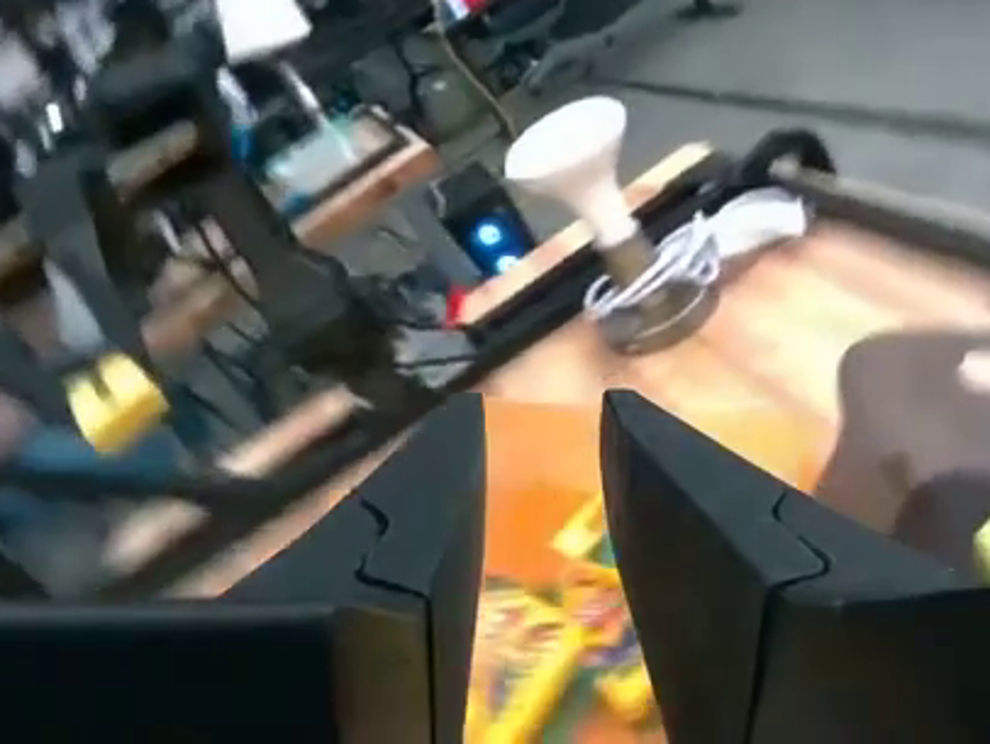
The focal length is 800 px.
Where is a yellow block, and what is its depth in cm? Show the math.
Position in the image: (120, 403)
Edge pixels: (79, 424), (150, 381)
Apparent span = √((150 − 79)² + (424 − 381)²) = 83 px
Actual span ≈ 2.4 cm
Depth = focal length × actual span ÷ apparent span = 800 × 2.4 ÷ 83 = 23.1 cm
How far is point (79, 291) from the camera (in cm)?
25.9
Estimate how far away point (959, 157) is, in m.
2.03
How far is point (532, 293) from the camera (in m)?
0.74
